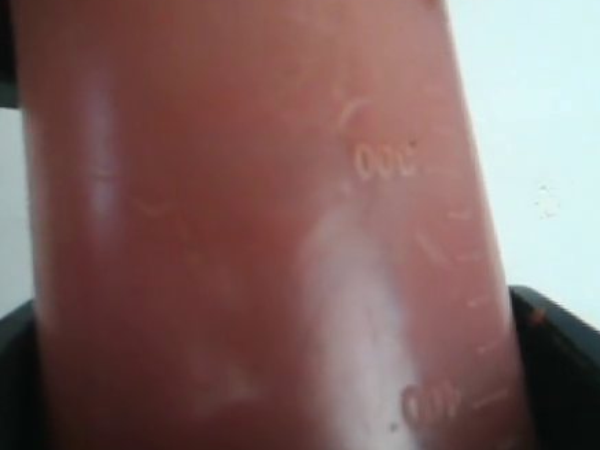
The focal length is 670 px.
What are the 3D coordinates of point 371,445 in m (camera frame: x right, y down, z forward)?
(0.007, 0.021, 0.068)

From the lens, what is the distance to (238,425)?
72mm

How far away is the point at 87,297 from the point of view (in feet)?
0.271

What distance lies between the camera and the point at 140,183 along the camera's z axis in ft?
0.261

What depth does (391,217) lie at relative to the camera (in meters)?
0.082

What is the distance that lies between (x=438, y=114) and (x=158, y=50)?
0.038 metres

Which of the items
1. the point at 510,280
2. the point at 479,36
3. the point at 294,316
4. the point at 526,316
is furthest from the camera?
the point at 479,36

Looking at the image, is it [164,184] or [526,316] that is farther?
[526,316]

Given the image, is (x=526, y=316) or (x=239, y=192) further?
(x=526, y=316)

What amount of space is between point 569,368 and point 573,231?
226mm

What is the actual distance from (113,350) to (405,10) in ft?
0.193

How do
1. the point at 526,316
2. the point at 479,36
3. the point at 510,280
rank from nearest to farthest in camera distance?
the point at 526,316 < the point at 510,280 < the point at 479,36

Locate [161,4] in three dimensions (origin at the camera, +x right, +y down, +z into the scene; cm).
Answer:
(-1.7, -2.7, 8.0)

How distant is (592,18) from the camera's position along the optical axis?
1.201ft

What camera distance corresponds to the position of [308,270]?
0.253 ft

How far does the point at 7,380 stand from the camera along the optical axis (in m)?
0.088

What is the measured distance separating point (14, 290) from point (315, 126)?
0.201m

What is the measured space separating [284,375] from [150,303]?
17 millimetres

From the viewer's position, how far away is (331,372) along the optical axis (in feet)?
0.252

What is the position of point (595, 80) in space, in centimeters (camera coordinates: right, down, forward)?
(14.9, -7.3, 34.5)

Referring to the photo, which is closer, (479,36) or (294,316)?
(294,316)

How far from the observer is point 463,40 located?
0.344m
